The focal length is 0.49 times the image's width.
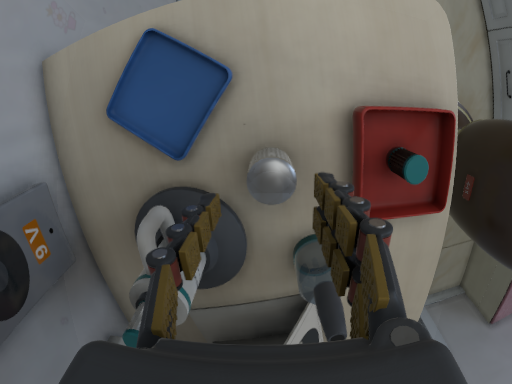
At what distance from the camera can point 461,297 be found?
1201 millimetres

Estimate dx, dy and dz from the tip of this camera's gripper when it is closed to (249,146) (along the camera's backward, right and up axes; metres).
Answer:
(-0.091, -0.014, 0.062)

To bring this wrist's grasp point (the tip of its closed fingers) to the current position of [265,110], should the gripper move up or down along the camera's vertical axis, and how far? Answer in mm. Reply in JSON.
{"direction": "up", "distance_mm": 97}

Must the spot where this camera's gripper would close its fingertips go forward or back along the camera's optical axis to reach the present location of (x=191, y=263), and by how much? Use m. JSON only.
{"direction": "back", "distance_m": 0.049}

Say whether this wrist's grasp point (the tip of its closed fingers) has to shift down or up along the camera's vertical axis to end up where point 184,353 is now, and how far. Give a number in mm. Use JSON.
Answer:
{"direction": "down", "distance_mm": 22}

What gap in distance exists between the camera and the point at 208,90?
0.776ft

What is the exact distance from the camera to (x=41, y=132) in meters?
0.240

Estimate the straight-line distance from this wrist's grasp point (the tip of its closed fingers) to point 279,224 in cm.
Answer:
12.6

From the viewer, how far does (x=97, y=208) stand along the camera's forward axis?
29.5 centimetres

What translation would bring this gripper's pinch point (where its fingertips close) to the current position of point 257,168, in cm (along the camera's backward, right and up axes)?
(-4.4, -0.6, 3.4)

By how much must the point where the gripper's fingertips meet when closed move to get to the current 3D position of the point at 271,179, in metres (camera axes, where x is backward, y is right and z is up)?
(-0.047, 0.006, 0.025)

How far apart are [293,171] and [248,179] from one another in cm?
3.9

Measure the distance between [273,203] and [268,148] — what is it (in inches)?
2.31

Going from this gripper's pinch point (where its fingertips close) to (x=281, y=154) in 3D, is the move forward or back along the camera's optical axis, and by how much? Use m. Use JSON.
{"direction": "forward", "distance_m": 0.062}

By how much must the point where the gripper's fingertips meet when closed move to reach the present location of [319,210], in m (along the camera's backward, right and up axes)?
(-0.008, 0.038, 0.001)

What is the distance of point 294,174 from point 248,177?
40mm

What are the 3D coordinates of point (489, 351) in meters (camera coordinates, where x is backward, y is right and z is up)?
(-0.764, 1.297, -0.886)

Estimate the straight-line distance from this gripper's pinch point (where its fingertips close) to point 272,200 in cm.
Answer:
5.4

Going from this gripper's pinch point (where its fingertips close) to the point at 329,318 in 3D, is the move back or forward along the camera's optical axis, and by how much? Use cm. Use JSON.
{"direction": "forward", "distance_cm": 2.4}

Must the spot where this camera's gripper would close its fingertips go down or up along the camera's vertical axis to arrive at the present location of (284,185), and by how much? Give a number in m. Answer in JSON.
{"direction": "up", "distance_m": 0.020}
